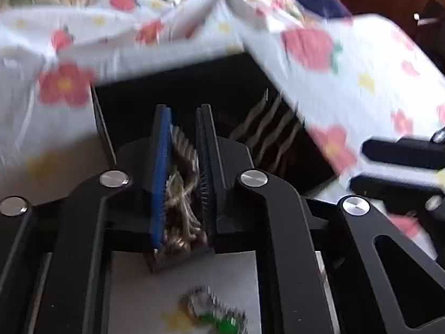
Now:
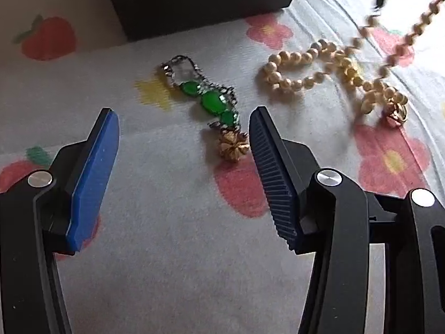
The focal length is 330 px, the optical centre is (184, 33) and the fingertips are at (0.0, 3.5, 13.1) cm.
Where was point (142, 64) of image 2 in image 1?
[167, 296]
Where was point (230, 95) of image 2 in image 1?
[241, 317]
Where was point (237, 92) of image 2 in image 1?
[248, 311]
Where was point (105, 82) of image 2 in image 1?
[136, 315]
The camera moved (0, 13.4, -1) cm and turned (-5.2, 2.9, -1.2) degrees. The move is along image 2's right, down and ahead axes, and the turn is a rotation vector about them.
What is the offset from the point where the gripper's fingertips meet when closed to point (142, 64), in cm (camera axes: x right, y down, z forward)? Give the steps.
Same point in image 1: (167, 296)
Lens distortion: too large to triangulate
Depth ~ 18.3 cm
Right of the camera = (x - centre x) * depth / focal length = (142 - 184) * 18.3 / 330 = -2.3 cm
Down from the camera = (y - centre y) * depth / focal length = (64 - 33) * 18.3 / 330 = 1.7 cm
From the fingertips = (right, down, depth) - fingertips = (-2.3, 1.7, 18.3) - (0.0, 3.5, 13.1) = (-2.3, -1.8, 5.2) cm
Between the fingers? no
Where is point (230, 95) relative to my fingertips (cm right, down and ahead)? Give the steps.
Same point in image 1: (241, 317)
Lens distortion: too large to triangulate
Depth ~ 17.6 cm
Right of the camera = (x - centre x) * depth / focal length = (230 - 184) * 17.6 / 330 = 2.5 cm
Down from the camera = (y - centre y) * depth / focal length = (95 - 33) * 17.6 / 330 = 3.3 cm
From the fingertips = (right, down, depth) - fingertips = (2.5, 3.3, 17.6) - (0.0, 3.5, 13.1) = (2.5, -0.2, 4.5) cm
Between the fingers? no
